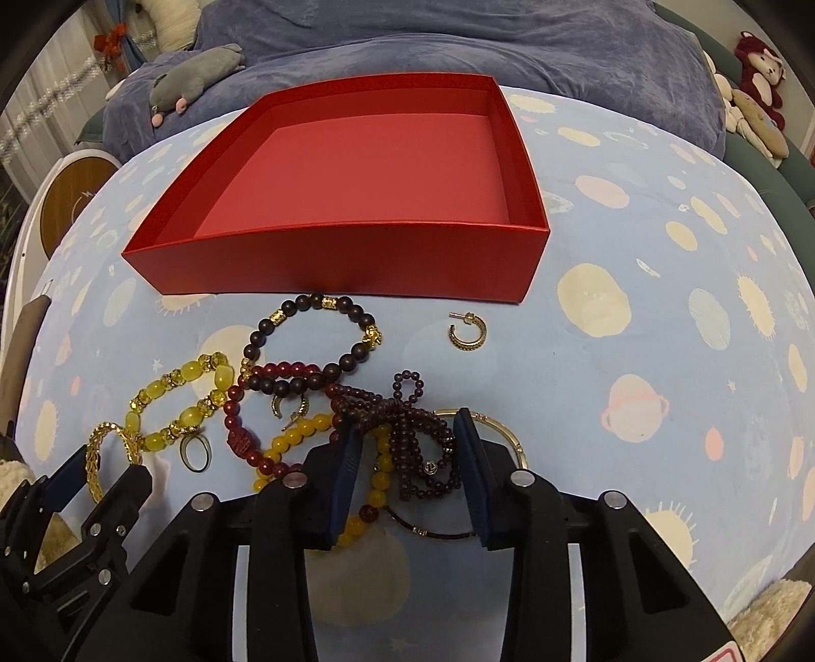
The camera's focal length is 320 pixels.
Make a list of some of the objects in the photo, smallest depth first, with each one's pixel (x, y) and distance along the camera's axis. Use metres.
1. dark brown beaded bracelet: [420, 478], 0.117 m
2. red beaded bracelet: [244, 444], 0.122 m
3. gold ring: [509, 436], 0.123 m
4. yellow beaded bracelet: [303, 428], 0.127 m
5. yellow beaded bracelet: [188, 422], 0.128 m
6. gold ring: [302, 409], 0.133 m
7. dark brown beaded bracelet: [282, 379], 0.135 m
8. gold hoop earring: [469, 318], 0.148 m
9. red box: [425, 185], 0.197 m

